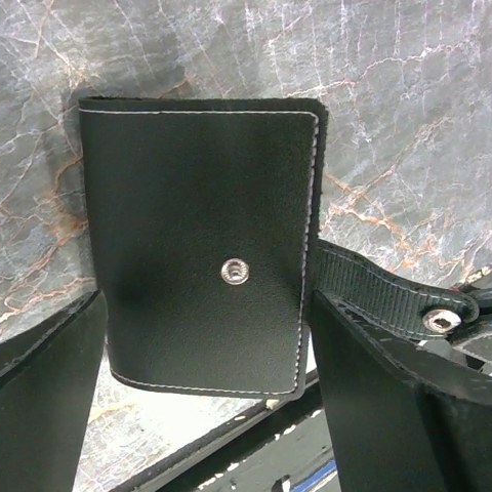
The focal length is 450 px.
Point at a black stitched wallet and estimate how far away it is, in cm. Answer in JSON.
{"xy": [204, 166], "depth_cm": 12.8}
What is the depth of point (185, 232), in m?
0.136
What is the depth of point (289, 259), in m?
0.136
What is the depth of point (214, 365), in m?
0.152
